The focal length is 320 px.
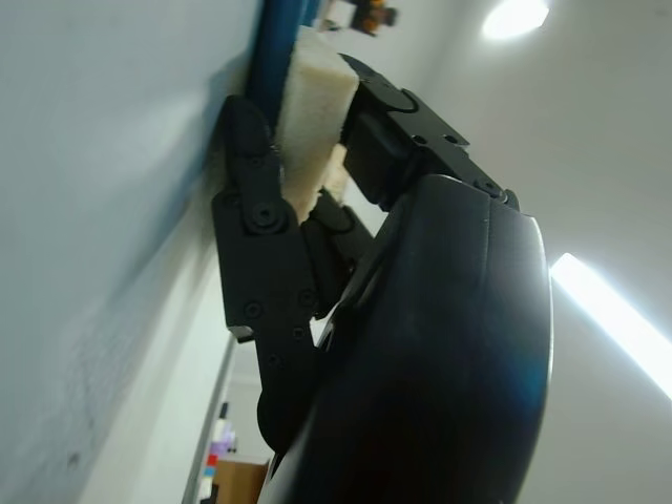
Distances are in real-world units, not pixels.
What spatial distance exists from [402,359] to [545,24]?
461.0cm

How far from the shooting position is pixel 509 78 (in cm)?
358.4

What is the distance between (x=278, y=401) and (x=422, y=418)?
3.2 centimetres

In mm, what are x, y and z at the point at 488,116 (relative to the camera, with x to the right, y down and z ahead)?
(1965, -1565, 3768)

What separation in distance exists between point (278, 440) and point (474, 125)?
457.6 cm

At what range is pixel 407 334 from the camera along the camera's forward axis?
5.6 cm

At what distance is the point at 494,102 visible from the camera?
146.96 inches

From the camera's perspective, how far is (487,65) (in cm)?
387.0

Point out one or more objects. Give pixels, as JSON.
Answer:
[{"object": "spongy white slice", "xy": [310, 116]}]

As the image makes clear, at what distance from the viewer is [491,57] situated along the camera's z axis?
3.824 m

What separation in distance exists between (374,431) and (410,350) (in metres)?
0.014

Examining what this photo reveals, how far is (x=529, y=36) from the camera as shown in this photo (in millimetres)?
3415

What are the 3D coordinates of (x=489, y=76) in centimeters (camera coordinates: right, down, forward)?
(201.0, -207.8, 382.2)

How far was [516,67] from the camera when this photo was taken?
3.530m

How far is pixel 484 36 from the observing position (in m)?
3.950
